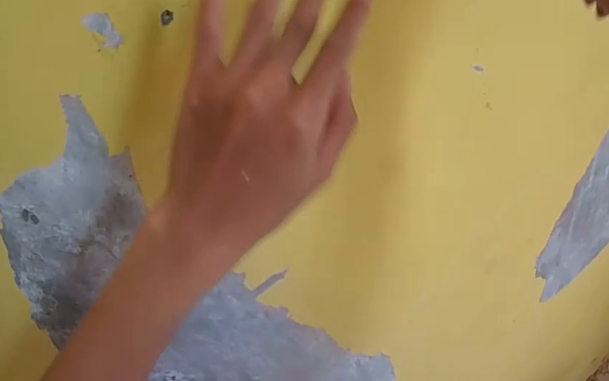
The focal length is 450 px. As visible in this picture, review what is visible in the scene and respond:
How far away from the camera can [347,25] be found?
21.8cm

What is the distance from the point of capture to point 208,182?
21.7cm

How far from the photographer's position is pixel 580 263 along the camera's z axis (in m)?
0.714

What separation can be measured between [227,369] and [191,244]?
0.828ft

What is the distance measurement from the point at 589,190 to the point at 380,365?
0.429 m

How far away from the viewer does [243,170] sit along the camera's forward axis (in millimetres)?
213

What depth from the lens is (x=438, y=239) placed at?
19.04 inches

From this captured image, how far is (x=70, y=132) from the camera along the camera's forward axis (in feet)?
0.850

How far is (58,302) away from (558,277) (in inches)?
29.71

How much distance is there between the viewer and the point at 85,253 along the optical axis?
30.4 centimetres

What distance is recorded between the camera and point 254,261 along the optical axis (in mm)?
373

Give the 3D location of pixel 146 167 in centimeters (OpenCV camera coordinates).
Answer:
(-10.9, -1.5, 29.1)

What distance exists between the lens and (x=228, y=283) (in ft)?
1.233

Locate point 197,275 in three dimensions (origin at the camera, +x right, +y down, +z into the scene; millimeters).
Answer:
(-59, 46, 235)

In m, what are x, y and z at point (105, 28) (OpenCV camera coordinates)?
(-0.124, -0.098, 0.240)
